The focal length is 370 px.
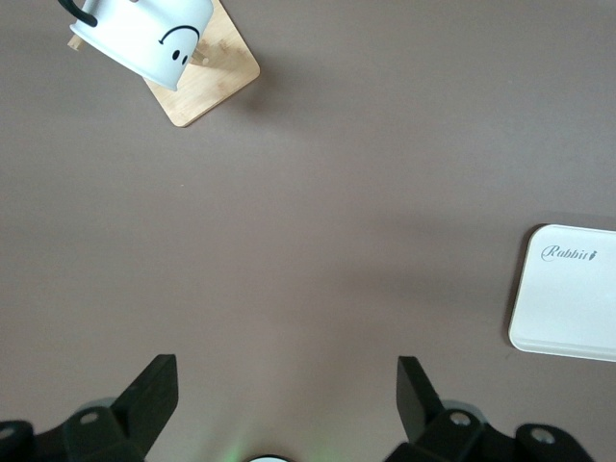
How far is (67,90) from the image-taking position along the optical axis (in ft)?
1.92

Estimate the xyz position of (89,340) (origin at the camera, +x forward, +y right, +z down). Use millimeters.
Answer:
(665, -398, 189)

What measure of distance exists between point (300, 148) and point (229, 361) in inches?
15.42

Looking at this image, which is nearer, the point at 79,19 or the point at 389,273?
the point at 79,19

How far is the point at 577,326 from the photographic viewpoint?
62.9 cm

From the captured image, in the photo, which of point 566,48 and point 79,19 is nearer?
point 79,19

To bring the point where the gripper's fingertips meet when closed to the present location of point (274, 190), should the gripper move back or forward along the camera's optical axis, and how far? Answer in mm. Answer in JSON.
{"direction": "forward", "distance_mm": 440}

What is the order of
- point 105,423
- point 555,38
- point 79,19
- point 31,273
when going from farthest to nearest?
point 31,273 → point 555,38 → point 79,19 → point 105,423

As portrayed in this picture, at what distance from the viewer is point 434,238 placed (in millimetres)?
610

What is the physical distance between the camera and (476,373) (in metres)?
0.65

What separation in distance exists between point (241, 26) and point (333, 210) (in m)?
0.31

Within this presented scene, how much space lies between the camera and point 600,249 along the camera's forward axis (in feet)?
1.98

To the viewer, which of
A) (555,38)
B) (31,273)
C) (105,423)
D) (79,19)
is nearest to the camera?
(105,423)

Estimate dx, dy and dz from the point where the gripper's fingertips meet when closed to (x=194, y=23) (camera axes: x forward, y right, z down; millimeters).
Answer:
(157, -91, -246)

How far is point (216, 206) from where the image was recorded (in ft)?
2.01

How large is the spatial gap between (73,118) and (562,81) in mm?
763

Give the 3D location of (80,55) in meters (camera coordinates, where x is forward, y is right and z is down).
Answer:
(0.575, -0.359, -0.280)

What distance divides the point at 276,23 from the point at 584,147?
1.677 feet

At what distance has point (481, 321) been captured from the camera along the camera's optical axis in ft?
2.08

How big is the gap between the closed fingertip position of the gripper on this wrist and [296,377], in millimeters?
538

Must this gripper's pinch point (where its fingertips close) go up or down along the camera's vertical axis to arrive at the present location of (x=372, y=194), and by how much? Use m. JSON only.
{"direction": "up", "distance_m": 0.127}

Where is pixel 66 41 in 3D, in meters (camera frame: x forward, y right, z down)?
(0.572, -0.378, -0.299)

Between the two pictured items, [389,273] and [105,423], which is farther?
[389,273]

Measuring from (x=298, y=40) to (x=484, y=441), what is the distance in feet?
1.91

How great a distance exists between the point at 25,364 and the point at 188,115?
1.795 ft

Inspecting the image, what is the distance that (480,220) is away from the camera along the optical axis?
1.977 ft

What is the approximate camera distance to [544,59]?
0.55m
